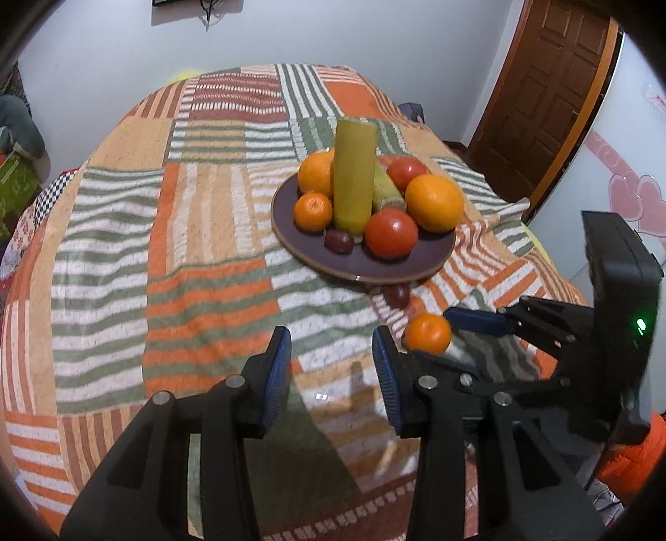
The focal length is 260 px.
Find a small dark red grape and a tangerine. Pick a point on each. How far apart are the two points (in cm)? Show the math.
Small dark red grape: pixel (338, 241), depth ~ 22.5 cm
Tangerine: pixel (313, 211), depth ~ 22.7 cm
Gap across the image ~ 3.6 cm
Depth gap = 22.7 - 22.5 = 0.2 cm
Distance = sqrt(gap across the image**2 + depth gap**2) = sqrt(3.6**2 + 0.2**2) = 3.6 cm
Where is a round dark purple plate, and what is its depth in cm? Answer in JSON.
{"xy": [431, 250], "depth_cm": 23.6}
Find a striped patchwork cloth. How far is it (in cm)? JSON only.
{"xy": [156, 275], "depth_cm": 19.1}
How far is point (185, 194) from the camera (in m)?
0.262
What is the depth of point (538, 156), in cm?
128.3
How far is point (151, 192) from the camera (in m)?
0.236
